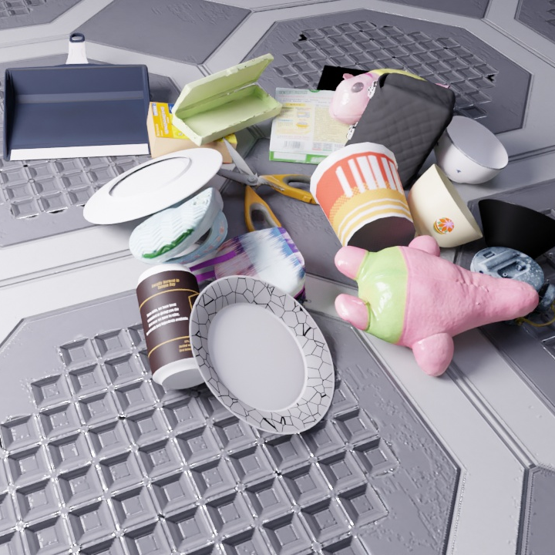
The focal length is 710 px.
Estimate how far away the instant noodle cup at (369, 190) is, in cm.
95.3
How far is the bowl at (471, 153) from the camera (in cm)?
108.3
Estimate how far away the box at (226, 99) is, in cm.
109.5
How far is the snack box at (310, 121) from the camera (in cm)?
116.0
